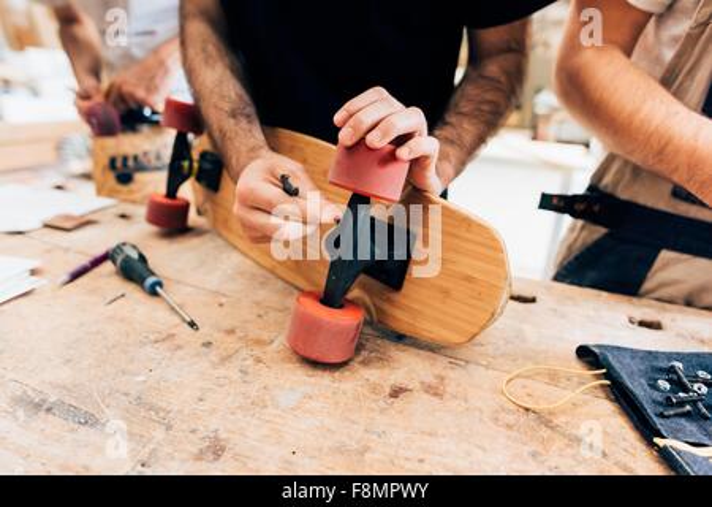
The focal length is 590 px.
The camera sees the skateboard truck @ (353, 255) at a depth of 55.5 centimetres.
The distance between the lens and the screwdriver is 67.4 centimetres.
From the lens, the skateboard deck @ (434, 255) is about 59.0 centimetres away.
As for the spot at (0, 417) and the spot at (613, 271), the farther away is the spot at (613, 271).
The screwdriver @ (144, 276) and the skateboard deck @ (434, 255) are 33.3 centimetres apart.
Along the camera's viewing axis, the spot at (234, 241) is 83.0 centimetres out.
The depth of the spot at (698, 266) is 78.3 centimetres.
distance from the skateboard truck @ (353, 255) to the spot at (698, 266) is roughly 51.3 centimetres
